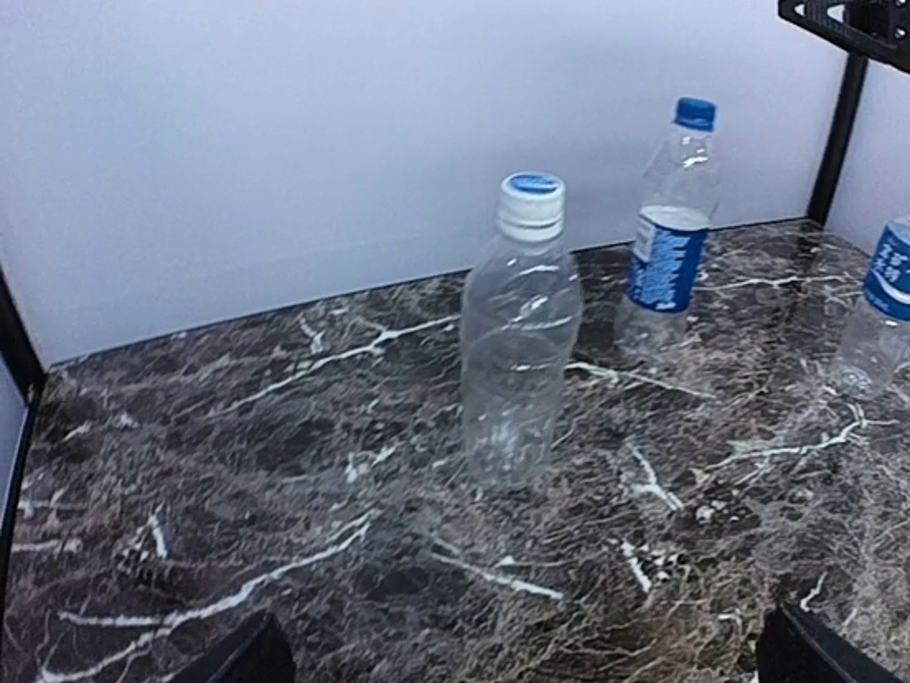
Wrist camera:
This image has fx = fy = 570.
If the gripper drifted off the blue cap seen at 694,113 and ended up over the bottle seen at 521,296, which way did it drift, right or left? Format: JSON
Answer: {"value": "left"}
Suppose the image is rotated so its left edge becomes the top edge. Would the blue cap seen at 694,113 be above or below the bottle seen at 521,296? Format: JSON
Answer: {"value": "below"}
